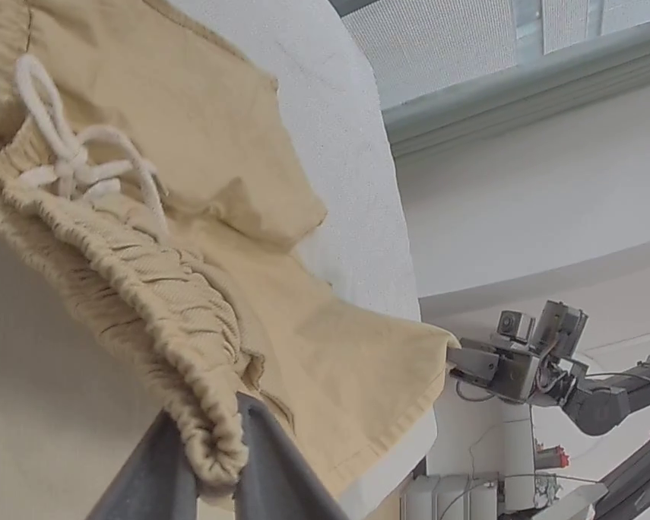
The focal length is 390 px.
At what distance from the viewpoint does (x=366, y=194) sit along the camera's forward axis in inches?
36.34

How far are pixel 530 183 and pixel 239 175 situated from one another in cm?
206.3

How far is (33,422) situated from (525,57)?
2204 millimetres

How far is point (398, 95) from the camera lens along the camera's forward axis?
186.4 cm

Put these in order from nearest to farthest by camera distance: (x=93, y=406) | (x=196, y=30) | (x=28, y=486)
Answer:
(x=28, y=486)
(x=93, y=406)
(x=196, y=30)

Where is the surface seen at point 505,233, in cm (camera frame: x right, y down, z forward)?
(94.2, -11.7, 206.1)

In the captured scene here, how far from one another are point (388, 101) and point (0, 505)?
202.9cm

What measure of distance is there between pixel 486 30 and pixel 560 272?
1235mm

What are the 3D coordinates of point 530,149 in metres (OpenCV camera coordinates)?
(1.124, -0.544, 2.042)

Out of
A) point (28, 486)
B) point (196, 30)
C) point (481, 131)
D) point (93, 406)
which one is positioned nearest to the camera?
point (28, 486)

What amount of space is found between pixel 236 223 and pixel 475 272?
1967 millimetres

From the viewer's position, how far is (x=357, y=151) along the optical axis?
37.06 inches

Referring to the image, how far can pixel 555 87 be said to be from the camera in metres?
1.764

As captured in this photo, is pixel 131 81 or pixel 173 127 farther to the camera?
pixel 173 127

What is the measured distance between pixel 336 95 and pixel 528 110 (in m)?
1.497

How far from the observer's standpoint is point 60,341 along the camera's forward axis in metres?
0.191

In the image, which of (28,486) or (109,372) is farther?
(109,372)

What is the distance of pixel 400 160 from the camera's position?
2.213 m

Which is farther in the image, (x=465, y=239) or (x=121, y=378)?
(x=465, y=239)

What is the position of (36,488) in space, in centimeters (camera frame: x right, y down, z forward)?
(-14.2, 13.2, 16.2)

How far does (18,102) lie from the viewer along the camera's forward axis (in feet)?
0.368

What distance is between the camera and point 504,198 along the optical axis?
2078 millimetres

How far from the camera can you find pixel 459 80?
5.988 feet
